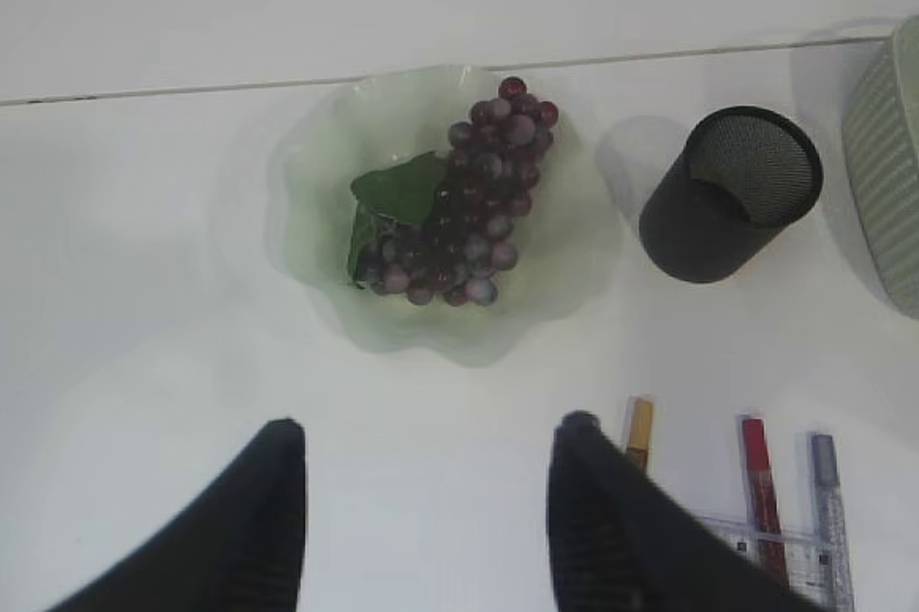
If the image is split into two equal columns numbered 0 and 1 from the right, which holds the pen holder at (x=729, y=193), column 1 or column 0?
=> column 0
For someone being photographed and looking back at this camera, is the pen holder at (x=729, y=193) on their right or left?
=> left
